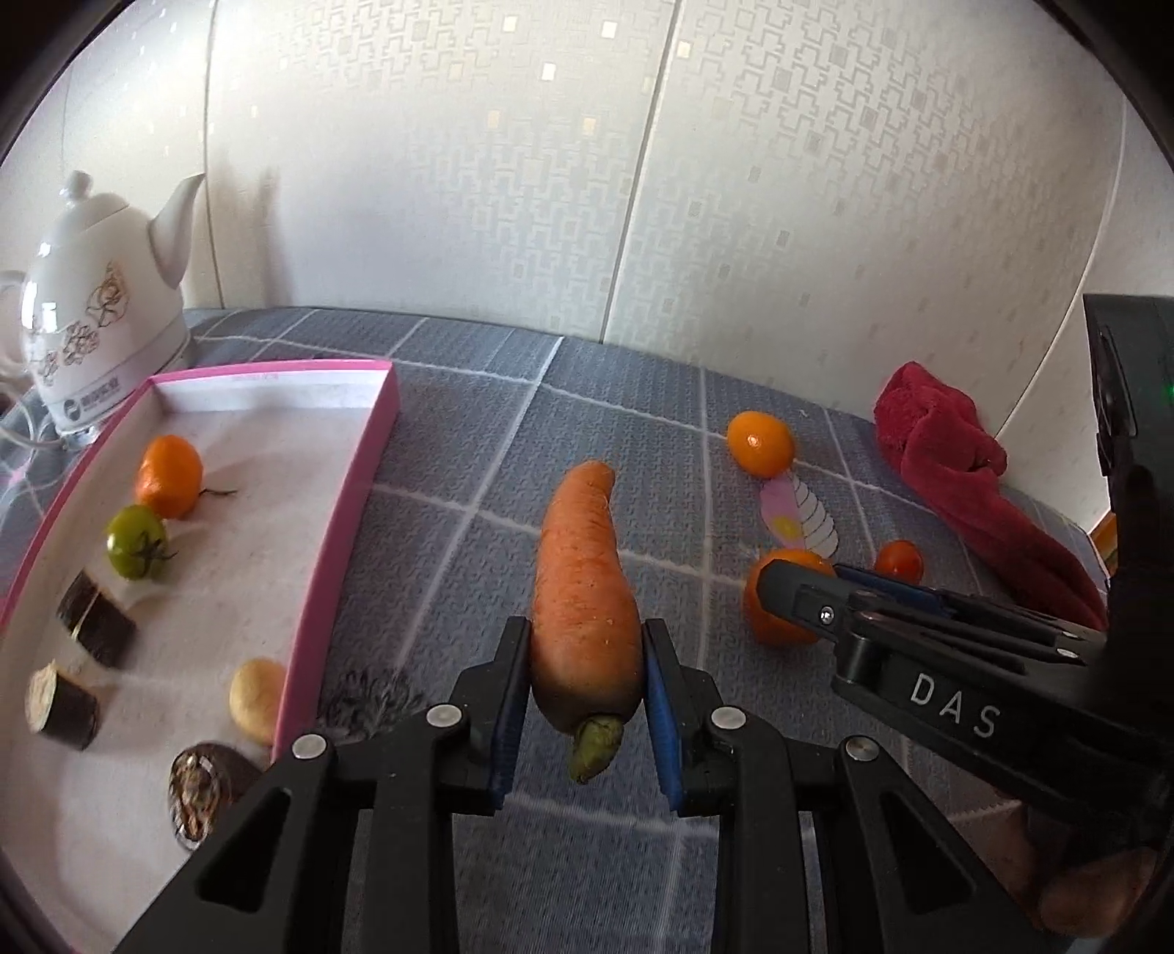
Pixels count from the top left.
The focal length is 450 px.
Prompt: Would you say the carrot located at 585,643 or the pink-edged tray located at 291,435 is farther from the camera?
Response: pink-edged tray

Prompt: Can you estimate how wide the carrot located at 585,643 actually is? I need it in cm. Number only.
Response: 2.6

